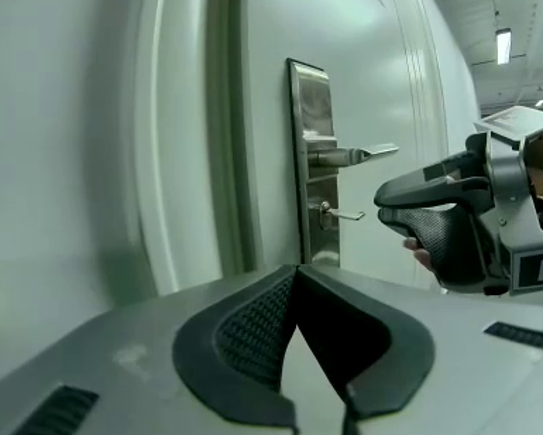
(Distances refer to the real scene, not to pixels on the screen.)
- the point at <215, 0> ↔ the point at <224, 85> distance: 0.106 m
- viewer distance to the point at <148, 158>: 0.168 m
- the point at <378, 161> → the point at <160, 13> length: 0.400 m
